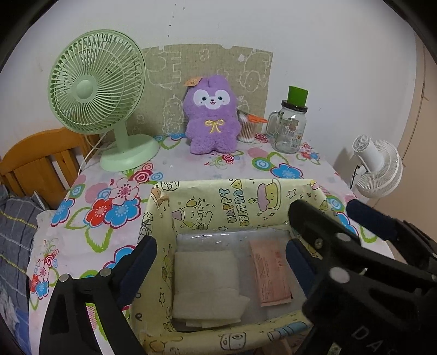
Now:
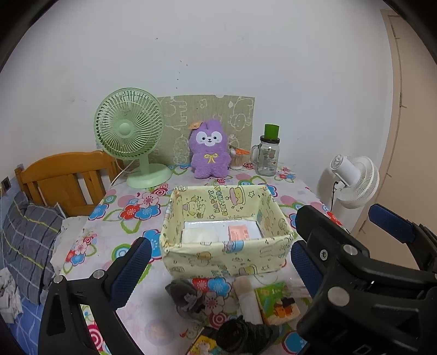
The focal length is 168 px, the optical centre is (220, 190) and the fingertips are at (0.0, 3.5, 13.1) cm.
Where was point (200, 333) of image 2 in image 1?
out of view
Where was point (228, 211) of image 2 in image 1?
[251, 220]
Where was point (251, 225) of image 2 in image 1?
[283, 238]
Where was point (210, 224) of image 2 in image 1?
[219, 238]
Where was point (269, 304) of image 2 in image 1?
out of view
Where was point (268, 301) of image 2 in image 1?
out of view
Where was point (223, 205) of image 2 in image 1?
[243, 211]
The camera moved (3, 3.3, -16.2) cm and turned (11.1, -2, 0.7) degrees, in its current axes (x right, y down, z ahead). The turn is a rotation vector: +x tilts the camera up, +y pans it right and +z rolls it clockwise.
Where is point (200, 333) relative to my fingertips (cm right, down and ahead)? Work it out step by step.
In image 1: out of view, so can't triangulate
Estimated depth ≈ 16.2 cm
Right of the camera ≈ -2.6 cm
Down from the camera ≈ 19.0 cm
From the fingertips = (right, down, depth) - fingertips = (-2.6, 19.0, 16.2) - (0.0, 3.5, 13.1) = (-2.6, 15.5, 3.1) cm
Between the fingers? no
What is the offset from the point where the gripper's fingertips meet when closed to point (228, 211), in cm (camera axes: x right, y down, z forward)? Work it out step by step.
In image 1: (251, 220)
Lens distortion: small
Without the rotation = (251, 220) rotated by (-11.1, 2, -0.7) degrees = (260, 255)
Shift in y = 255 - 211 = 44 px
Pixels from centre = 255 - 190 = 65 px
Depth = (focal length × move down - pixels from centre × move ahead) / shift = (168 × 3.3 - 65 × (-16.2)) / 44 = (554.4 - (-1053)) / 44 = 1607.4 / 44 = 36.5 cm
Right of the camera ≈ 1.9 cm
Down from the camera ≈ 4.6 cm
From the fingertips = (right, down, depth) - fingertips = (1.9, 4.6, 36.5) - (0.0, 3.5, 13.1) = (1.9, 1.1, 23.4) cm
Between the fingers? no
